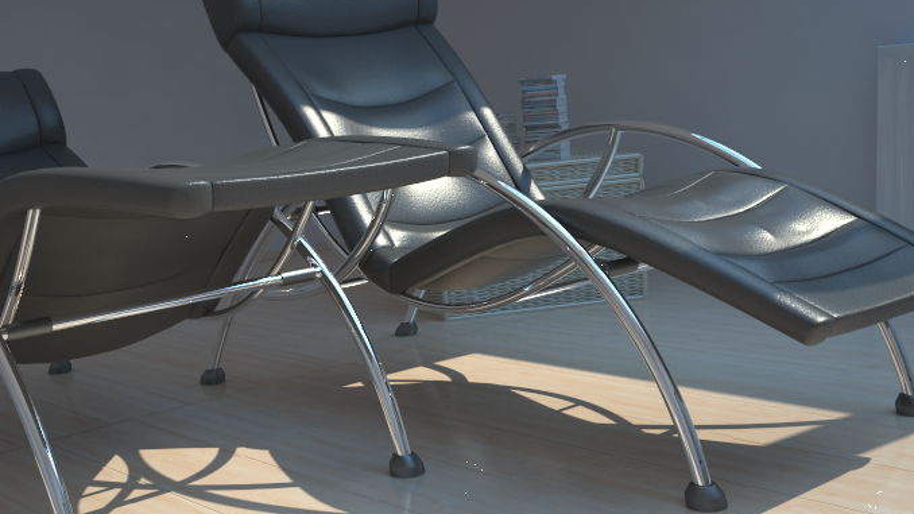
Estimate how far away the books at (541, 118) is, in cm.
430.0
